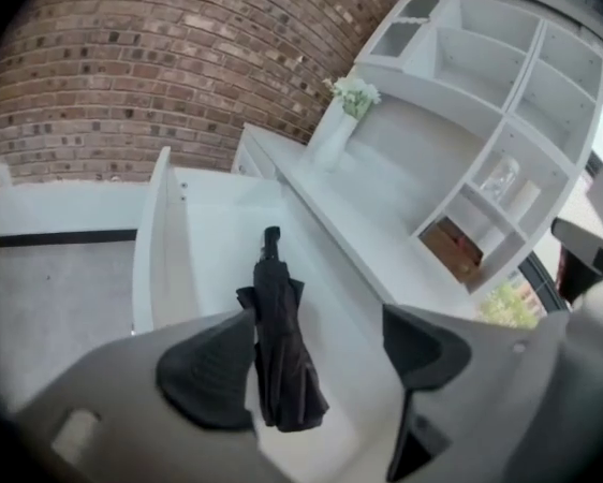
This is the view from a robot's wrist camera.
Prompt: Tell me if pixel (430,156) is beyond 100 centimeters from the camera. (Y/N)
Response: N

